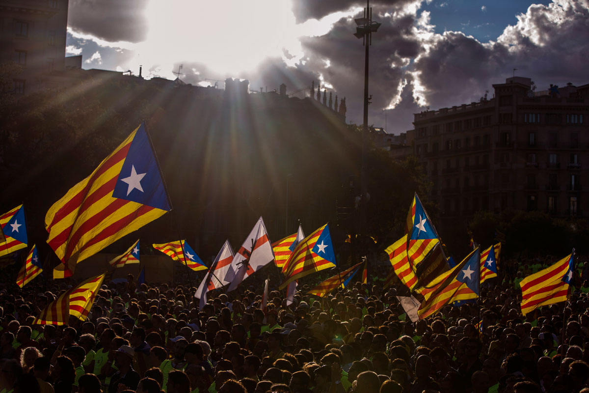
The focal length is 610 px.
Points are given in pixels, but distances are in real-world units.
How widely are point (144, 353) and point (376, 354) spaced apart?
274cm

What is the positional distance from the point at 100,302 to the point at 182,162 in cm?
3454

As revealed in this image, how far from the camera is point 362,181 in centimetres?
2428

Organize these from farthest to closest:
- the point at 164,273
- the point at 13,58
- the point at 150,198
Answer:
the point at 13,58, the point at 164,273, the point at 150,198

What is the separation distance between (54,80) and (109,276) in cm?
4147

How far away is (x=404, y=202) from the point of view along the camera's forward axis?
47.6m

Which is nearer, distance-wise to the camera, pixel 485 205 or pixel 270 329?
pixel 270 329

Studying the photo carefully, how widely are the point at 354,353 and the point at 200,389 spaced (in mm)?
2354

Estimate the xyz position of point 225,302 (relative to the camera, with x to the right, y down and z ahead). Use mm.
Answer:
(-1566, 2414, 13922)

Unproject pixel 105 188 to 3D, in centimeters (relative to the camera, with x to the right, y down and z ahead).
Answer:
(-270, -11, 874)

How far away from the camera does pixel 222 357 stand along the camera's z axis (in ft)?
26.6

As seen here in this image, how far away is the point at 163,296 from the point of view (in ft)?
46.3

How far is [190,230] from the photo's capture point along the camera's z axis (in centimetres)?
5322

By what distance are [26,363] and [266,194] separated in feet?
150

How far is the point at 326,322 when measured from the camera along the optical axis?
966cm

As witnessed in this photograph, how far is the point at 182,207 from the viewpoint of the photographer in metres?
43.4

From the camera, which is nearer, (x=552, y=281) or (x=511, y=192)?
(x=552, y=281)

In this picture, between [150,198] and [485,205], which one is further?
[485,205]

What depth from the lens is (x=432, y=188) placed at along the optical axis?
7656 cm

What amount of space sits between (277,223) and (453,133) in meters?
30.1

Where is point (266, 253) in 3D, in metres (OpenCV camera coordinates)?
(-0.66, 1.32, 14.25)

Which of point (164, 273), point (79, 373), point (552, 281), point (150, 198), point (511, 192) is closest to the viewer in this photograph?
point (79, 373)

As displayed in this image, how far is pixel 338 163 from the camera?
4703cm
